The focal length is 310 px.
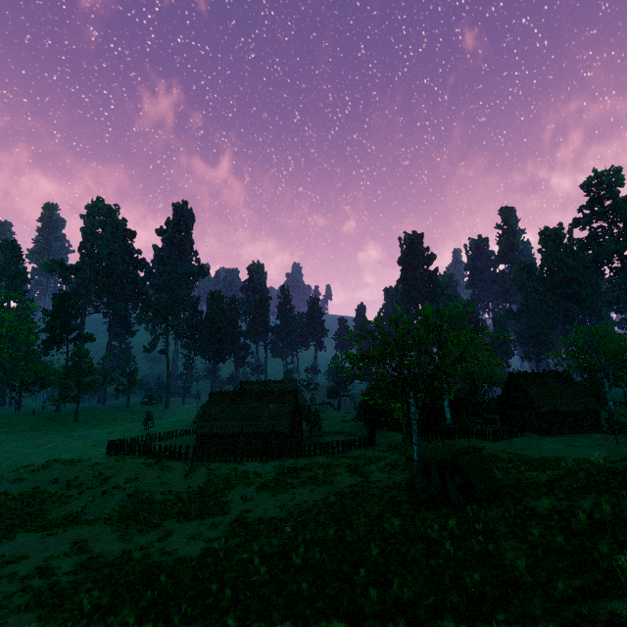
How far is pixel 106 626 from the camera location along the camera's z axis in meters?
8.36

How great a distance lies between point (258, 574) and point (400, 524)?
5.38 meters

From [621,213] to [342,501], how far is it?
99321 mm

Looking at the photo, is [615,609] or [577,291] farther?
[577,291]

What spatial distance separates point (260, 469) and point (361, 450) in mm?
11147

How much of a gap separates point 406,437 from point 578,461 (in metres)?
14.8

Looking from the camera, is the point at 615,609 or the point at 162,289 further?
the point at 162,289

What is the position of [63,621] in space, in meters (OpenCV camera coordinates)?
(-7.28, 8.96, 9.12)

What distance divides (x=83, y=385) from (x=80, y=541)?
53427 millimetres

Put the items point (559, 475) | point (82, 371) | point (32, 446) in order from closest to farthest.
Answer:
1. point (559, 475)
2. point (32, 446)
3. point (82, 371)

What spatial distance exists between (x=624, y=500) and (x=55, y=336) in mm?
80519

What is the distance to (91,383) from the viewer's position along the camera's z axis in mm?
59688

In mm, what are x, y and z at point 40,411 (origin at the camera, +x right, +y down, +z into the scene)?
(-52790, 19050, 60656)

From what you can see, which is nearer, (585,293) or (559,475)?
(559,475)

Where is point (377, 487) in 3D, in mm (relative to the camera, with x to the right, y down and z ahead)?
(3943, 10686, 19266)

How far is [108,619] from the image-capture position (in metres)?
8.70

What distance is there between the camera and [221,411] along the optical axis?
42.3m

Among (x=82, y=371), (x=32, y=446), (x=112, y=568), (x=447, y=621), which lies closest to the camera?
(x=447, y=621)

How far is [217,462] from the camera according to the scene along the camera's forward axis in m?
28.7

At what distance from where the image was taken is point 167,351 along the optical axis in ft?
236

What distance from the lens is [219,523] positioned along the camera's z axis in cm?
1756

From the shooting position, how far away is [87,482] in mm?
23375

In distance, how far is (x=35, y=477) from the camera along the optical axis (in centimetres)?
2469
